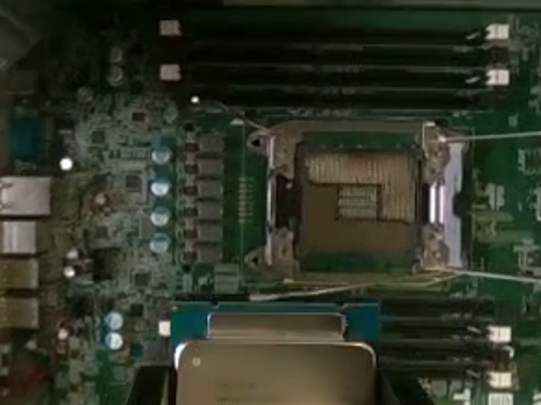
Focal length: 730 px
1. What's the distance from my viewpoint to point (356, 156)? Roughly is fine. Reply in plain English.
The distance from the camera to point (356, 156) is 35 cm.
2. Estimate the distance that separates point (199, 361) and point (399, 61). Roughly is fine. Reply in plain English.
The actual distance between point (199, 361) and point (399, 61) is close to 24 cm.
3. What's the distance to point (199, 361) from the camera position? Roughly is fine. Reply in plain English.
Seen from the camera, point (199, 361) lies at a depth of 14 cm.
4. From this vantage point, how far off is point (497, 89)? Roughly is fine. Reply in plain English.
Measured from the camera, point (497, 89) is 35 cm away.
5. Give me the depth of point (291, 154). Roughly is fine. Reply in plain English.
The distance between the lens and point (291, 154) is 34 cm.
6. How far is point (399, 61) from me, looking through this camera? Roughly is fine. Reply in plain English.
Along the camera's viewing axis, point (399, 61) is 35 cm out.
